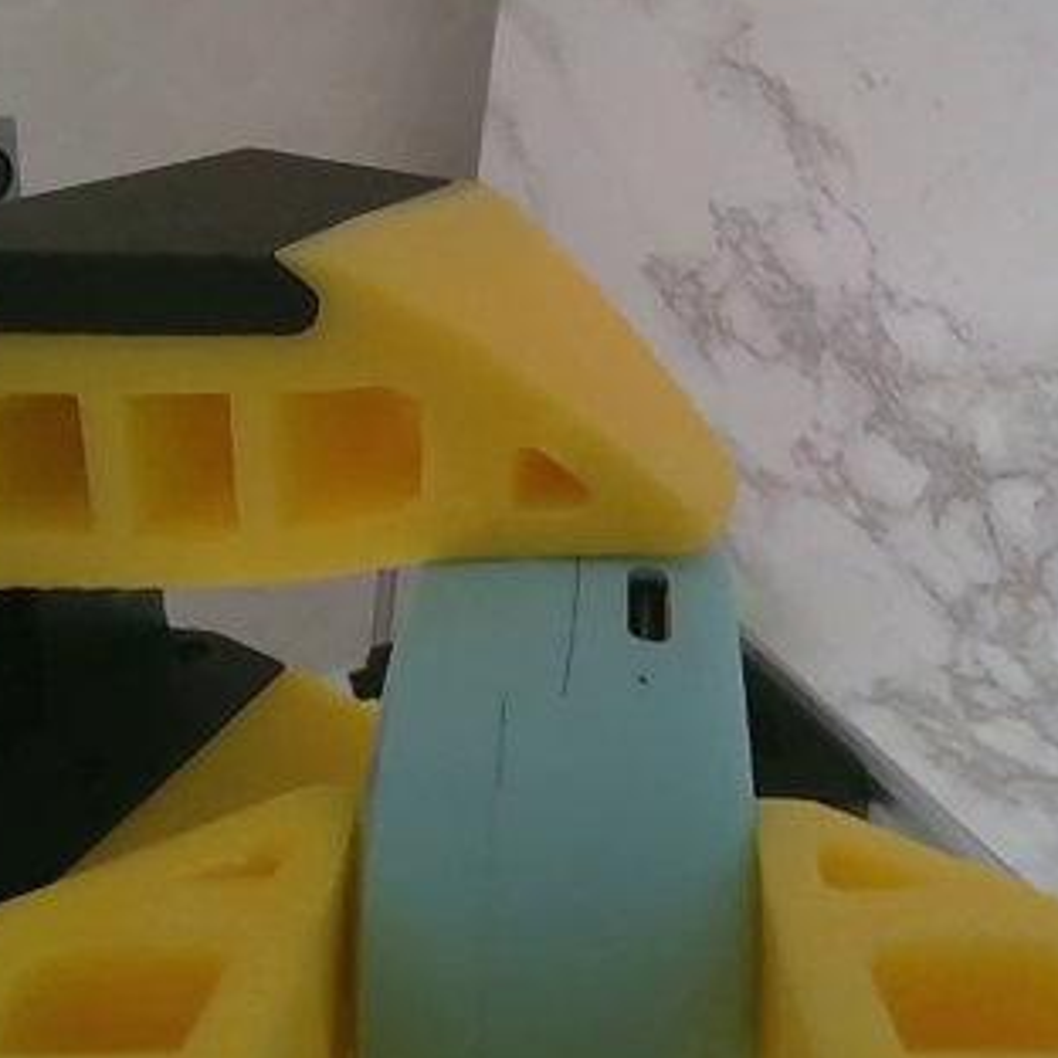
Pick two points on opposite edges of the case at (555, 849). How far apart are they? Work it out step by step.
True size ≈ 2.4 cm
Edges: (361, 849), (754, 849)
Size in pixels = 754 - 361 = 393 px
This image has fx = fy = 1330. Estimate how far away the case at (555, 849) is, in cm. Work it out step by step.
Depth = focal length × true size / size in pixels = 1330 × 2.4 / 393 = 8.1 cm
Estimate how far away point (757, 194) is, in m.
0.498
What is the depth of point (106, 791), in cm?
13.2
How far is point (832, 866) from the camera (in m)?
0.080
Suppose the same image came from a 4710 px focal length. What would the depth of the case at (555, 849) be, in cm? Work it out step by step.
Depth = focal length × true size / size in pixels = 4710 × 2.4 / 393 = 28.8 cm
